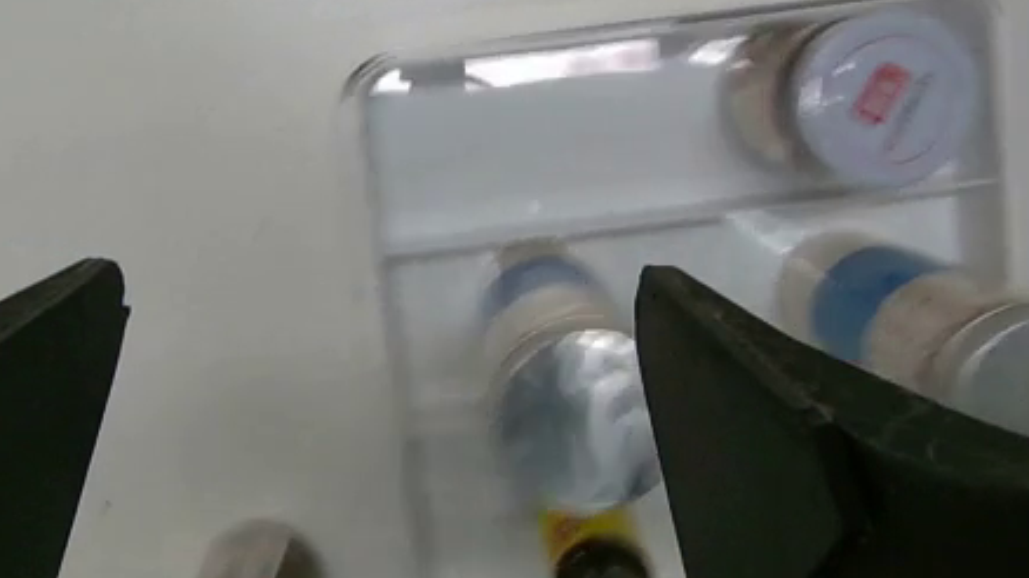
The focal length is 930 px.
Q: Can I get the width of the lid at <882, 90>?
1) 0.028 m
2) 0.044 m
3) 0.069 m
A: 3)
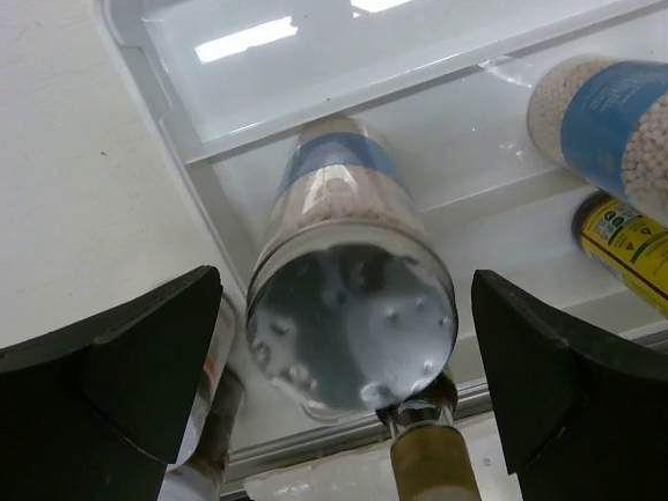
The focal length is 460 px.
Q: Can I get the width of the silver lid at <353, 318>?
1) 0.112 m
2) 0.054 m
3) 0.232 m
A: 2)
